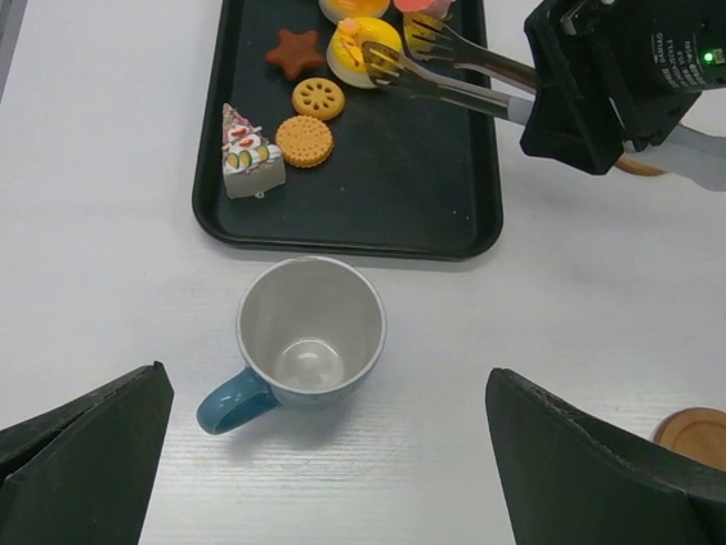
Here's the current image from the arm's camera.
Question: Fingertips to the blue cup @ <309, 327>, what's the distance (meters)?
Answer: Approximately 0.234 m.

Question: What is the projected distance from the fingertips to the cake slice @ <245, 168> along the approach direction (meters)?
Answer: Estimated 0.266 m.

Question: How far is the fingertip position from the brown star @ <296, 52> (meters)?
Answer: Roughly 0.420 m.

Question: Determine if the end effector, advanced 0.2 m along its pointing direction, would still be short of the orange tart @ <354, 53>. Write 1 for yes and 0 for no.
Answer: 1

Question: What's the sideways correction so the jaws line up with the cake slice @ <245, 168> (meters)?
Answer: 0.074 m to the left or so.

